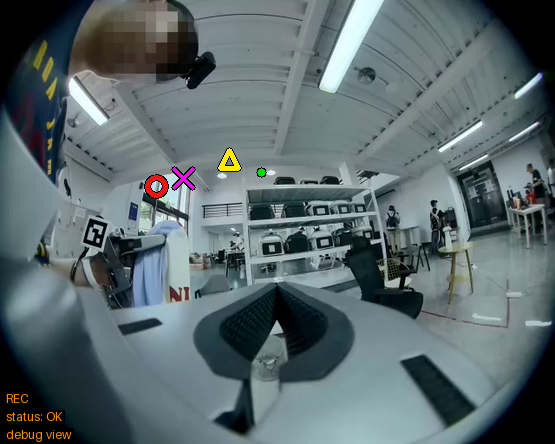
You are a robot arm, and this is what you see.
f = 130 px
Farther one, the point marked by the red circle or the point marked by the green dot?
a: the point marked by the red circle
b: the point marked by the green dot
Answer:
b
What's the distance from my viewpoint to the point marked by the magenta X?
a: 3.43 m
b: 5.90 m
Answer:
b
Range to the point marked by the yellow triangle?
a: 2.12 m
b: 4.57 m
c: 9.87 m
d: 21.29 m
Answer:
a
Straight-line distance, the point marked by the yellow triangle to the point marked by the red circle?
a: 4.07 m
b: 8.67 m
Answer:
a
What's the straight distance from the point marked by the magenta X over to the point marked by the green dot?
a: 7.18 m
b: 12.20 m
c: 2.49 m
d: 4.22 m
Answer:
d
